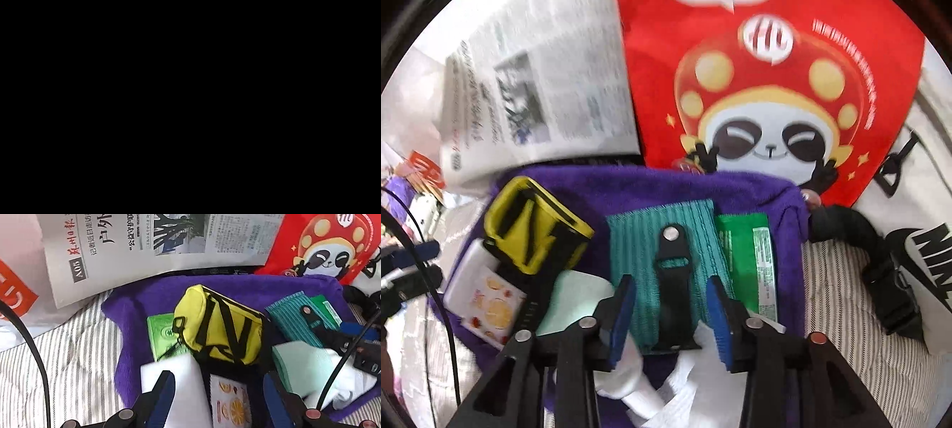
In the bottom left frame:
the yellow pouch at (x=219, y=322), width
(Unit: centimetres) roughly 9.9 centimetres
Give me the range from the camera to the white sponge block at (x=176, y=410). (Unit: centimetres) Roughly 14.7 centimetres from the viewpoint.
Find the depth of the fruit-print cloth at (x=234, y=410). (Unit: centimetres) The camera is 17.1 centimetres from the fruit-print cloth at (x=234, y=410).
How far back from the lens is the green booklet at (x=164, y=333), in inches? The camera is 7.6 inches from the green booklet at (x=164, y=333).
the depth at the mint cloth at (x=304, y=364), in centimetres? Looks like 20.1 centimetres.
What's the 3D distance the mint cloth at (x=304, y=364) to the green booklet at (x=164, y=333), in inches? It's about 6.0 inches.
